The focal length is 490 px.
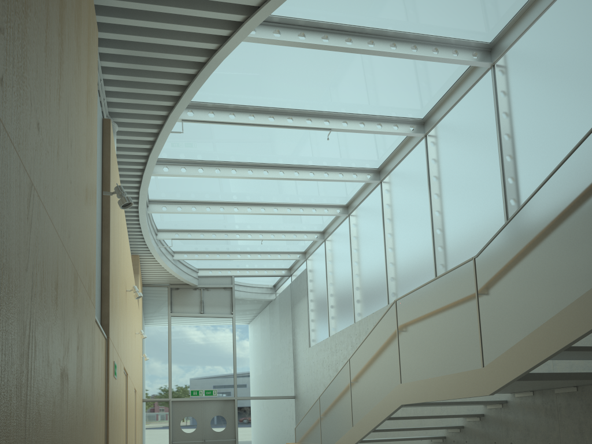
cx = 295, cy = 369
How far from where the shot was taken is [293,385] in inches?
627

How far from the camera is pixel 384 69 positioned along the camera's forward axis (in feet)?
22.1

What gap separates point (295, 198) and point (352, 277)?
7.08ft

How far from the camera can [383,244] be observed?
384 inches

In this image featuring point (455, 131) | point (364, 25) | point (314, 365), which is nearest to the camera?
point (364, 25)

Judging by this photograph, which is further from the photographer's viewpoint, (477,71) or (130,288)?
(130,288)

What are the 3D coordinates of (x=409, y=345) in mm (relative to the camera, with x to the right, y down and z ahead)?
(1282, -268, 5571)

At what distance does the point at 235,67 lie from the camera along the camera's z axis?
640 cm

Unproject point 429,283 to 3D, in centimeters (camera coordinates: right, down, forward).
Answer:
(140, -89, 514)

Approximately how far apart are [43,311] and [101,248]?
2.87m

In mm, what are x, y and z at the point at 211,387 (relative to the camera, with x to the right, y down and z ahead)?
(-2619, 558, 15188)

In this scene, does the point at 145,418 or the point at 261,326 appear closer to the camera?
the point at 145,418

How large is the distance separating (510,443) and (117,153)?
22.5ft

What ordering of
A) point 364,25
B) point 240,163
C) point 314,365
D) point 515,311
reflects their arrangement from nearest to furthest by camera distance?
point 515,311
point 364,25
point 240,163
point 314,365

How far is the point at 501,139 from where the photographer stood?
21.0ft

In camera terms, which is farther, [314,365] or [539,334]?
[314,365]

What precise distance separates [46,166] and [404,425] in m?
7.79

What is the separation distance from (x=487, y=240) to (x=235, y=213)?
5.84 m

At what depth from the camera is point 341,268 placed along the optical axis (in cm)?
1194

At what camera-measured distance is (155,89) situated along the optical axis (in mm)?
5946

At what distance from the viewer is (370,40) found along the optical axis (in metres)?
6.07

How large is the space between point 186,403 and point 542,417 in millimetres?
11170

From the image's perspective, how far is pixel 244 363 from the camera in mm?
15561
